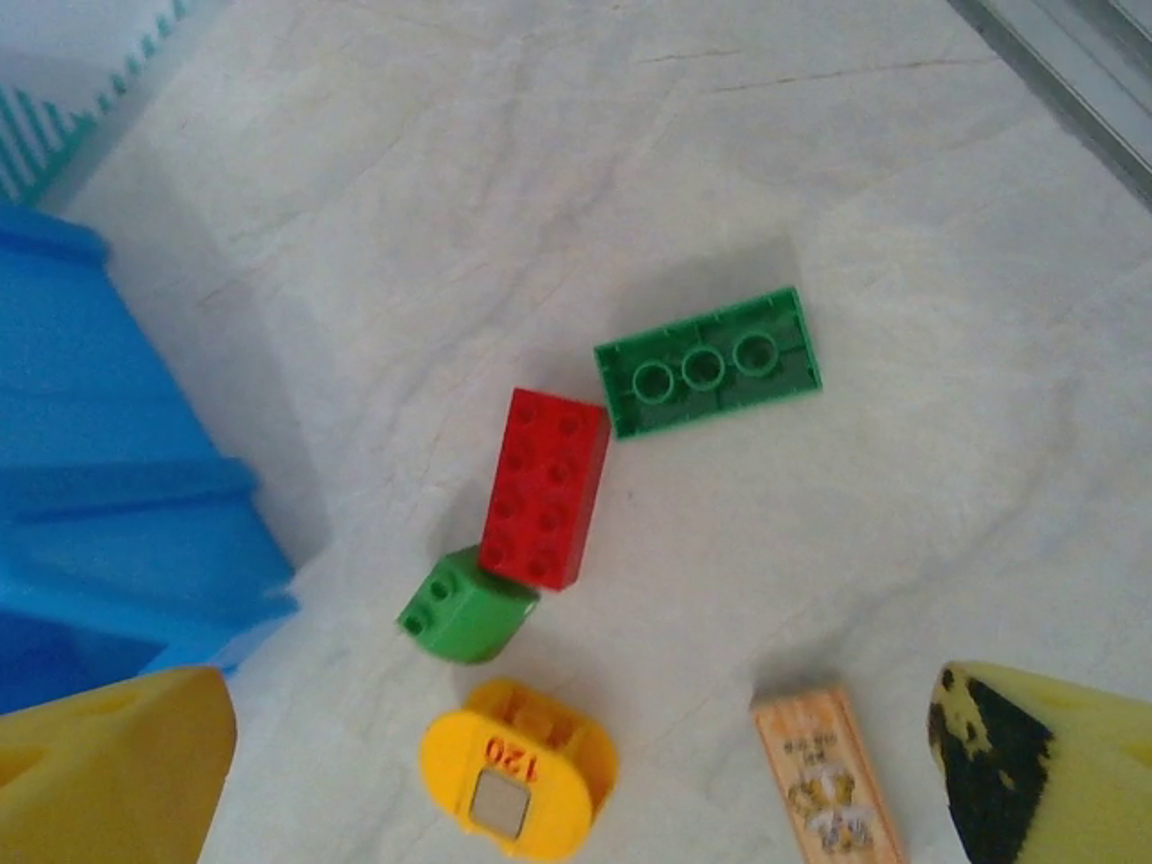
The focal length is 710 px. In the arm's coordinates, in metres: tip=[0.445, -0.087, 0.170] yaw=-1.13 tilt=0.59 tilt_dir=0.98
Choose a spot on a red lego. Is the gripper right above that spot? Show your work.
Red lego: at (553, 449)
Where the gripper would land: (724, 553)
Offset right in the image ≈ -0.052 m
Offset up in the image ≈ 0.035 m
Image right, in the arm's axes = (cos(yaw), sin(yaw)) = (cos(-1.13), sin(-1.13)) = (0.427, -0.904)
Image up, in the arm's axes = (-sin(yaw), cos(yaw)) = (0.904, 0.427)
Move = offset right × image right + offset up × image up = -0.052 × (0.427, -0.904) + 0.035 × (0.904, 0.427) = (0.009, 0.062) m
Target = tip + move = (0.445, -0.087) + (0.009, 0.062) = (0.454, -0.025) m
Length of the move = √(0.009² + 0.062²) = 0.063 m
Lined up (within 0.02 m)? 0.063 ≥ 0.02, so no
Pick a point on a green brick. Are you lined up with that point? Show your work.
Green brick: at (742, 355)
Where the gripper would land: (724, 553)
Offset right in the image ≈ 0.010 m
Offset up in the image ≈ 0.063 m
Image right, in the arm's axes = (cos(yaw), sin(yaw)) = (cos(-1.13), sin(-1.13)) = (0.427, -0.904)
Image up, in the arm's axes = (-sin(yaw), cos(yaw)) = (0.904, 0.427)
Move = offset right × image right + offset up × image up = 0.010 × (0.427, -0.904) + 0.063 × (0.904, 0.427) = (0.061, 0.018) m
Target = tip + move = (0.445, -0.087) + (0.061, 0.018) = (0.506, -0.069) m
Length of the move = √(0.061² + 0.018²) = 0.064 m
Lined up (within 0.02 m)? 0.064 ≥ 0.02, so no
